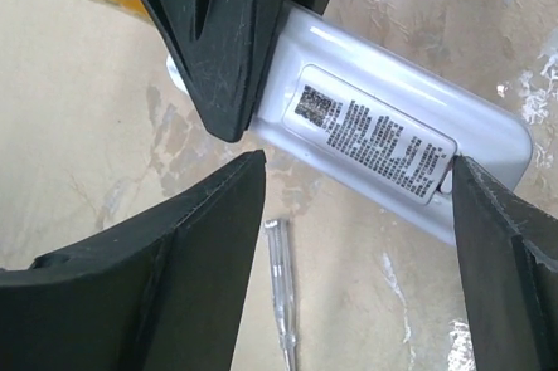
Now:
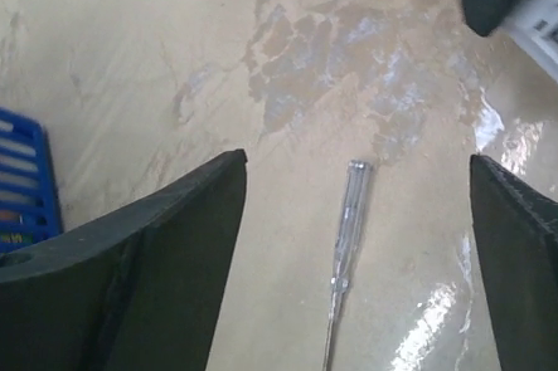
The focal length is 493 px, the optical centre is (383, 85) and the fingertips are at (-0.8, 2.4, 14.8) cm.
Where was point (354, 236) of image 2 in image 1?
[288, 290]
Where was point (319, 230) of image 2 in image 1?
[256, 296]
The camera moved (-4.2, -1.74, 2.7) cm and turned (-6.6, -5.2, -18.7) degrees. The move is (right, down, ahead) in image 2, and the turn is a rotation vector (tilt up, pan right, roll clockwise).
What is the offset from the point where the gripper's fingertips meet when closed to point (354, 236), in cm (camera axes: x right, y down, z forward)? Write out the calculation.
Same point in image 1: (288, 290)
Lens distortion: small
Without the rotation = (288, 290) rotated by (6.6, 5.2, 18.7) degrees = (287, 193)
Disparity in x = 287 − 354 = -67 px
Pixels from centre = 287 − 383 = -96 px
Depth = (focal length × move right − pixels from centre × move ahead) / disparity = (493 × (-4.2) − (-96) × 2.7) / (-67) = (-2070.6 − (-259.2)) / (-67) = -1811.4 / (-67) = 27.0 cm
Right of the camera = (x − centre x) × depth / focal length = (354 − 383) × 27.0 / 493 = -1.6 cm
Down from the camera = (y − centre y) × depth / focal length = (236 − 85) × 27.0 / 493 = 8.3 cm
From the fingertips = (right, down, depth) − fingertips = (-1.6, 8.3, 27.0) − (-0.8, 2.4, 14.8) = (-0.8, 5.9, 12.2) cm
Would the fingertips close on that exact spot? no
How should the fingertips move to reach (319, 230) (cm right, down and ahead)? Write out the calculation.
Same point in image 1: (256, 296)
Lens distortion: small
Without the rotation = (256, 296) rotated by (6.6, 5.2, 18.7) degrees = (258, 188)
Disparity in x = 258 − 319 = -61 px
Pixels from centre = 258 − 383 = -125 px
Depth = (focal length × move right − pixels from centre × move ahead) / disparity = (493 × (-4.2) − (-125) × 2.7) / (-61) = (-2070.6 − (-337.5)) / (-61) = -1733.1 / (-61) = 28.4 cm
Right of the camera = (x − centre x) × depth / focal length = (319 − 383) × 28.4 / 493 = -3.7 cm
Down from the camera = (y − centre y) × depth / focal length = (230 − 85) × 28.4 / 493 = 8.4 cm
From the fingertips = (right, down, depth) − fingertips = (-3.7, 8.4, 28.4) − (-0.8, 2.4, 14.8) = (-2.9, 6.0, 13.6) cm
Would the fingertips close on that exact spot? no
